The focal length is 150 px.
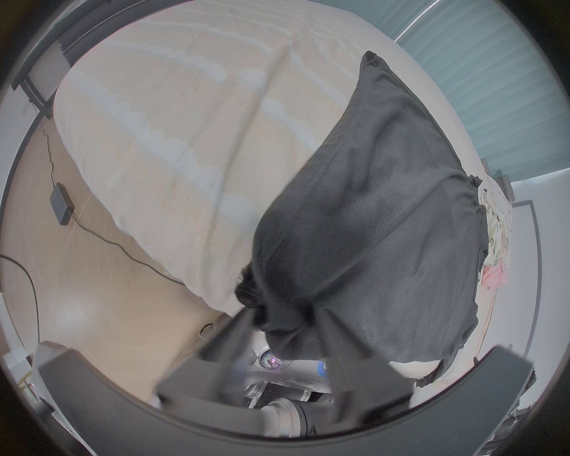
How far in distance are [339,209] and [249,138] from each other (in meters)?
0.087

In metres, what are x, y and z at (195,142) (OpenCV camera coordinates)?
(-0.056, -0.053, 0.080)

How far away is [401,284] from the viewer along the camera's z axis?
0.381 feet

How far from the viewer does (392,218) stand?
0.108 m

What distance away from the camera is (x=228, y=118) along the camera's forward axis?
0.280 feet

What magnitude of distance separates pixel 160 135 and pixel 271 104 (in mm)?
82

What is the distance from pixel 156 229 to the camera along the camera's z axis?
7.7 centimetres

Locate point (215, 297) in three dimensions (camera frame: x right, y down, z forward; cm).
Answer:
(-4.3, 4.2, 8.5)

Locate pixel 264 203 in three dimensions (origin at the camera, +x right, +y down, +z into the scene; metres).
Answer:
(-0.012, -0.015, 0.090)

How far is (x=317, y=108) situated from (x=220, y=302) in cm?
16.7

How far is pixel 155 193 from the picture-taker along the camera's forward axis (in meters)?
0.075

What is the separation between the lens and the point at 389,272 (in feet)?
0.422

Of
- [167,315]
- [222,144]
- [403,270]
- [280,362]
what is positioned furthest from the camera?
[167,315]

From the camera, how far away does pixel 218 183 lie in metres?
0.083

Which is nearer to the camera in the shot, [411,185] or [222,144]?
[222,144]

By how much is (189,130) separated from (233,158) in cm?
3.8

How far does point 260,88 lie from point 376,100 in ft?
0.454

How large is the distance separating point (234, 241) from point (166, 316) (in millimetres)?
561

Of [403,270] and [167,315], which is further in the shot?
[167,315]

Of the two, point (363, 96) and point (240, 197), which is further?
point (363, 96)

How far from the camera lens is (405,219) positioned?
4.63 inches

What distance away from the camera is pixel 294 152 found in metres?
0.098

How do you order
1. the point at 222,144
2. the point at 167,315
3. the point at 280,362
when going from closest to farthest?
1. the point at 222,144
2. the point at 280,362
3. the point at 167,315
